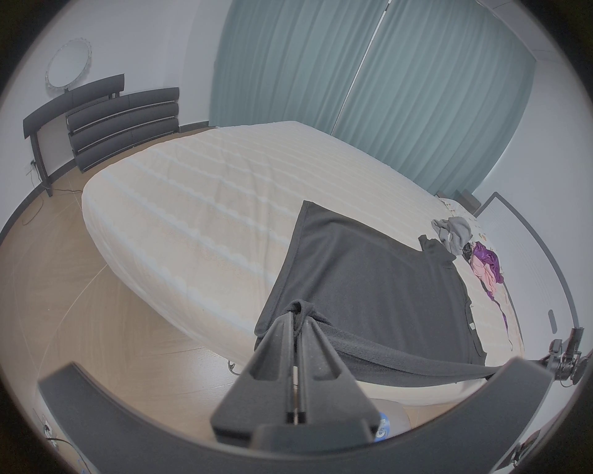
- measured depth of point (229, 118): 1.659m
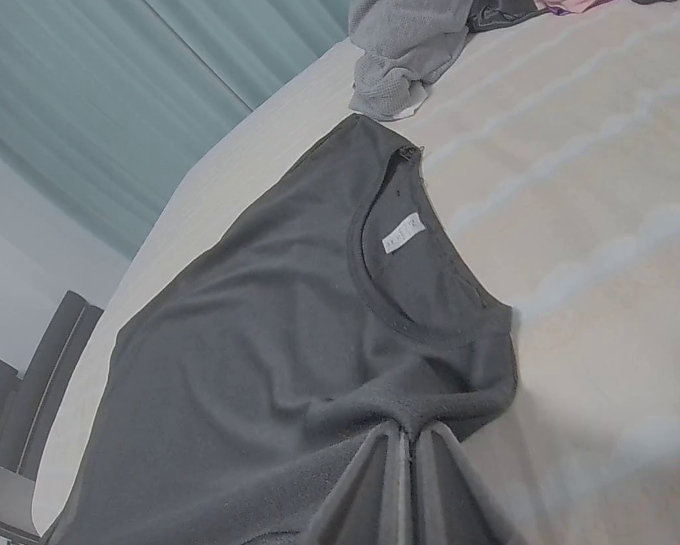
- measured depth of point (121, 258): 2.511m
